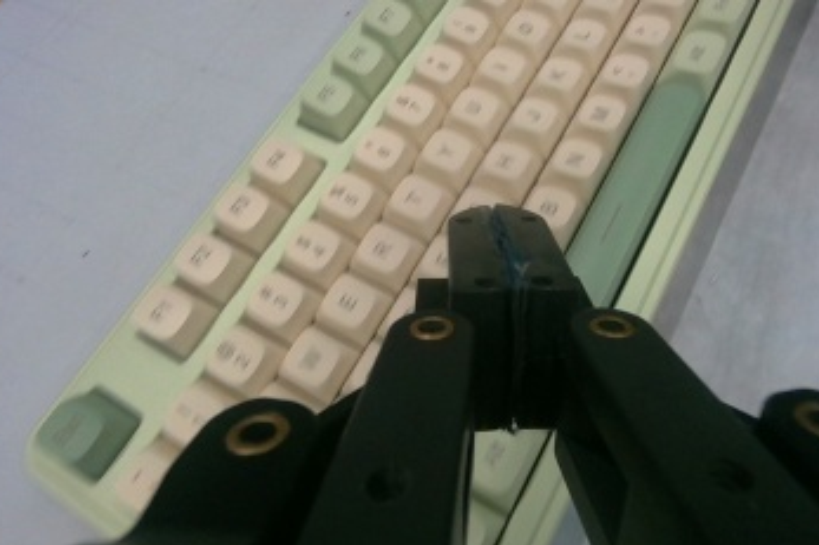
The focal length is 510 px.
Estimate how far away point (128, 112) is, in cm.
23.6
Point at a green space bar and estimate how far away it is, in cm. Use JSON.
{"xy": [643, 178], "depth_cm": 15.2}
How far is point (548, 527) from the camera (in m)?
0.128
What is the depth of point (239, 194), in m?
0.157
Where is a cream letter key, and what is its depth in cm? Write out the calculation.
Pixel: (355, 267)
Opposite edges: (375, 281), (400, 230)
Size in pixels = √((400 − 375)² + (281 − 230)²) = 57 px
Physical size ≈ 1.7 cm
Distance from the camera = focal length × physical size ÷ size in pixels = 510 × 1.7 ÷ 57 = 15.2 cm
